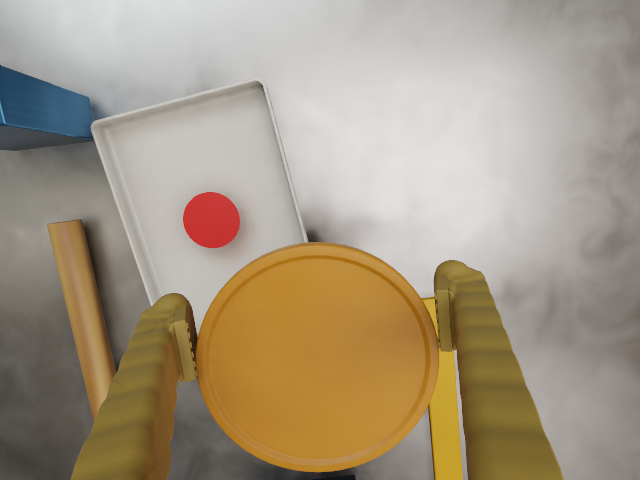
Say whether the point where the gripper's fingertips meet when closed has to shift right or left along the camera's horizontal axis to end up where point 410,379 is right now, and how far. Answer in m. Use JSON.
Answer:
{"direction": "right", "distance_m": 0.050}

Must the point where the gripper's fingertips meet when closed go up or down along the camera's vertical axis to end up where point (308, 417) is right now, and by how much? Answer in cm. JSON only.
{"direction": "down", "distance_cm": 5.2}

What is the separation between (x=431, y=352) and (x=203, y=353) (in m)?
0.115

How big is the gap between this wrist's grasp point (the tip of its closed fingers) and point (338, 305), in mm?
41

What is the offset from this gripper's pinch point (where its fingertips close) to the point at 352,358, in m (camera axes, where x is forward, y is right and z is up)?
(-0.033, 0.020, -0.020)

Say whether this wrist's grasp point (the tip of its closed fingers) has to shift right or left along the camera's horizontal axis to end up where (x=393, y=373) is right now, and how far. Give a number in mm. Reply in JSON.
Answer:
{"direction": "right", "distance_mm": 41}

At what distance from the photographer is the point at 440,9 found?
34.6cm

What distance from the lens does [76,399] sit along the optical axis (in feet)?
1.317

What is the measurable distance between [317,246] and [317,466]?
0.119m

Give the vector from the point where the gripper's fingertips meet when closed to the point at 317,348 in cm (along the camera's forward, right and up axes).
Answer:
(-3.5, 0.2, -1.4)

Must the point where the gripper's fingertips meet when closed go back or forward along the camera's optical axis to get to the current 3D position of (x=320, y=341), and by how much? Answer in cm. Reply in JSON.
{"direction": "back", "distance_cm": 3.5}

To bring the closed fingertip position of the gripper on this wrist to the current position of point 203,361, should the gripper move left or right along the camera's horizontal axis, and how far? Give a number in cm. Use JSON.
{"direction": "left", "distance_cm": 5.6}

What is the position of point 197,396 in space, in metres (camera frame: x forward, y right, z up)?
(0.403, -0.128, -0.164)

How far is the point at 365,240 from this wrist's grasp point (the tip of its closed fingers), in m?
0.161

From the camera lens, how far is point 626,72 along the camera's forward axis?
357 mm

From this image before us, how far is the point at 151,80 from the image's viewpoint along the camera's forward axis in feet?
1.154

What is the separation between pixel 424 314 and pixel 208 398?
118 mm

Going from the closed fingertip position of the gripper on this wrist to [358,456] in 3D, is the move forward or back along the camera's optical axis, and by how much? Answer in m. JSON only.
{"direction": "back", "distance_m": 0.025}

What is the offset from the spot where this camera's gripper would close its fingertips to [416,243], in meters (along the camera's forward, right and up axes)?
(0.150, 0.098, 0.038)

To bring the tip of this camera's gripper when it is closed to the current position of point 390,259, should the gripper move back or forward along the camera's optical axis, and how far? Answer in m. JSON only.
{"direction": "forward", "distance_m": 0.152}
